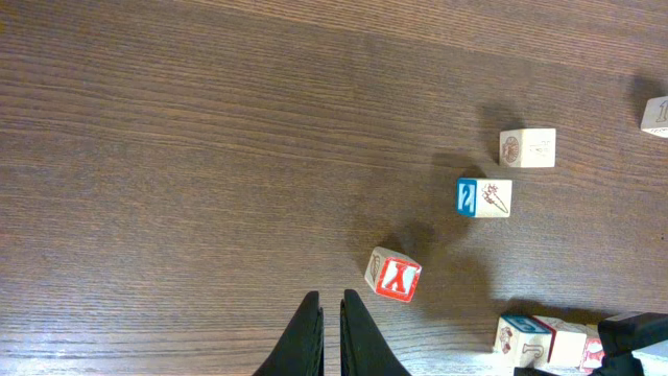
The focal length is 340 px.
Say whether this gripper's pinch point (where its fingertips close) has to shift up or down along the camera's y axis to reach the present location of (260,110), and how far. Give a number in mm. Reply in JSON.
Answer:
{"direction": "up", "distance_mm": 94}

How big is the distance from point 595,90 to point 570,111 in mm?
32

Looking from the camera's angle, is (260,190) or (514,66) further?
(514,66)

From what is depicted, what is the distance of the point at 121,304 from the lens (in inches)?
9.98

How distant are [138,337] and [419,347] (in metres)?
0.230

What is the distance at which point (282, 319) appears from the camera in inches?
10.84

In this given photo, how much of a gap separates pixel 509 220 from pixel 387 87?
6.38 inches

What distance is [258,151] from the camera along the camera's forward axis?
262mm

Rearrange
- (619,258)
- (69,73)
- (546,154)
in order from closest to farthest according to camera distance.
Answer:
(69,73)
(546,154)
(619,258)

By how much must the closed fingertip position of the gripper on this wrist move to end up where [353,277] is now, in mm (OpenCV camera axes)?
(16, 40, 187)

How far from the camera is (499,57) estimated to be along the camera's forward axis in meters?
0.290

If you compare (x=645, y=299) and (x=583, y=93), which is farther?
(x=645, y=299)

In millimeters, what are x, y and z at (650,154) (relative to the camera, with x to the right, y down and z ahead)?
(305, -33, 323)

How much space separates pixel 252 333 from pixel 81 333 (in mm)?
124

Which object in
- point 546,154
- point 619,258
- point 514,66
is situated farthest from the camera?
point 619,258

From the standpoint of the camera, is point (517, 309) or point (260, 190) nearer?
point (260, 190)

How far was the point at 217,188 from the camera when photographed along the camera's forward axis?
10.19 inches

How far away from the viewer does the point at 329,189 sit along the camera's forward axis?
0.273 metres

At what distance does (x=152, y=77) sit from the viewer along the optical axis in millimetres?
245

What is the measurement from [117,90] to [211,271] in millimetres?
149

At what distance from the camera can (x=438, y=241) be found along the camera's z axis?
0.961 ft

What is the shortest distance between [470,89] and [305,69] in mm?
141

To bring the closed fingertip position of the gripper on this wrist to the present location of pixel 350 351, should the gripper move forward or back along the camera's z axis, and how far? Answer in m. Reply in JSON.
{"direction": "back", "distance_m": 0.028}

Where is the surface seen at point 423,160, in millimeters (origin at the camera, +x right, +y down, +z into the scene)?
(74, -24, 285)

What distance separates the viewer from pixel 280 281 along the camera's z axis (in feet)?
0.894

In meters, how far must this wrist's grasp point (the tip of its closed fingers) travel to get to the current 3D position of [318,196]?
0.180

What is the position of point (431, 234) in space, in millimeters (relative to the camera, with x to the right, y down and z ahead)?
(83, 39, 291)
